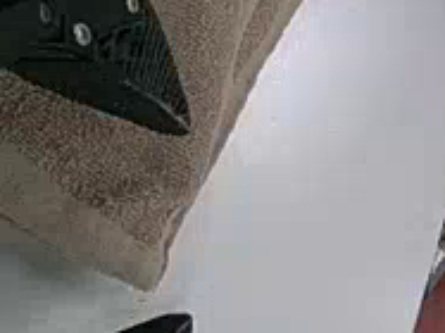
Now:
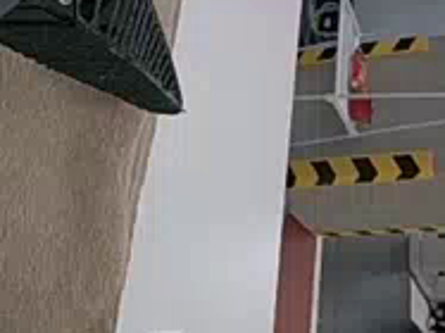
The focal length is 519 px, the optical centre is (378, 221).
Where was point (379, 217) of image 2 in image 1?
out of view
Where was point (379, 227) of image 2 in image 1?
out of view
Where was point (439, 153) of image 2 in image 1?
out of view
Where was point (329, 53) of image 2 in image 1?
out of view
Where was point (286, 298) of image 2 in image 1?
out of view
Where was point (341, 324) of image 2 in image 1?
out of view
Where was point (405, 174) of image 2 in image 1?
out of view
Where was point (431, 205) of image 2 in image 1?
out of view
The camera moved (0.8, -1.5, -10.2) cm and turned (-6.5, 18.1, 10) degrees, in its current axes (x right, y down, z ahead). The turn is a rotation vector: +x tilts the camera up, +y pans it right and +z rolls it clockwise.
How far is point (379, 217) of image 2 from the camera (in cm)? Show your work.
In image 1: out of view, so can't triangulate
Estimated depth ≈ 276.4 cm
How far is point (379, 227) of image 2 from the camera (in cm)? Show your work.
In image 1: out of view, so can't triangulate
Estimated depth ≈ 291.9 cm
